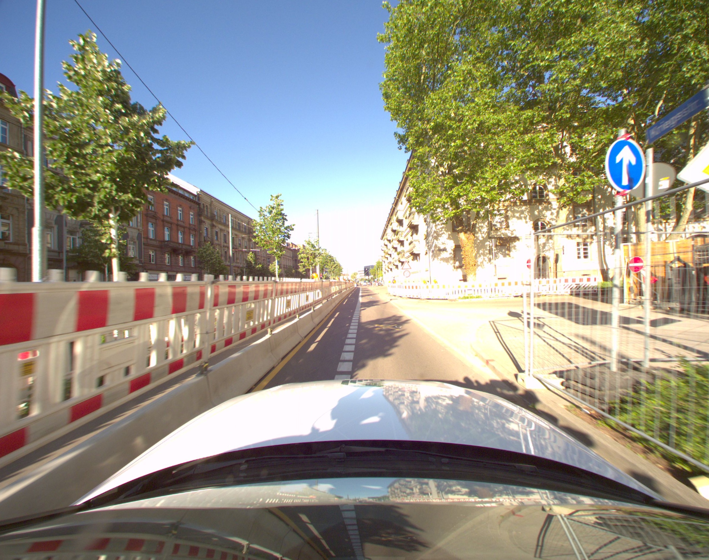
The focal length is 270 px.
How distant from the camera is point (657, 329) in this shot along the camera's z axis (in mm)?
6441

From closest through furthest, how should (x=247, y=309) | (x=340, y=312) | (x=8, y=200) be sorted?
(x=247, y=309) → (x=340, y=312) → (x=8, y=200)

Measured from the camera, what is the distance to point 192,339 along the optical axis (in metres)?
2.78

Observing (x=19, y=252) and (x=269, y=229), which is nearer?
(x=269, y=229)

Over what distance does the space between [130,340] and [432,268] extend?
24136 mm

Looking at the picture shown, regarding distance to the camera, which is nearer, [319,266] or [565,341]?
[565,341]

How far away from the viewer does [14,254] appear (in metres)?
22.1

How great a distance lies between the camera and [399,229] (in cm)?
4562

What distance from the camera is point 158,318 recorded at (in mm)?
2294

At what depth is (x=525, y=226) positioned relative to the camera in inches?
916

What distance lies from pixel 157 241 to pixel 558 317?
46.3 m

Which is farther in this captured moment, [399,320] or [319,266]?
[319,266]

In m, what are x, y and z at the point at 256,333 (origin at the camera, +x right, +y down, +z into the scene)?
(-1.72, 0.91, 4.45)

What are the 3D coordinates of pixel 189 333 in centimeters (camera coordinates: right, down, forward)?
(-175, 56, 273)

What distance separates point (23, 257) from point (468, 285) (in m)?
36.3

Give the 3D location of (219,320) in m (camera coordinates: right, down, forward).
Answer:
(-1.75, 0.52, 3.30)

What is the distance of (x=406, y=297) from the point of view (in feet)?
67.0

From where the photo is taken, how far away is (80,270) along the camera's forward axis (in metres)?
24.7

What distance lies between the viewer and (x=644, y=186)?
247 cm

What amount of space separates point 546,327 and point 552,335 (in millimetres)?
1098

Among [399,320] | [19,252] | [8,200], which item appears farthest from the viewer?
[19,252]

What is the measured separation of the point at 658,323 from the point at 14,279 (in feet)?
132

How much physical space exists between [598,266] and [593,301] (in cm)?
1441
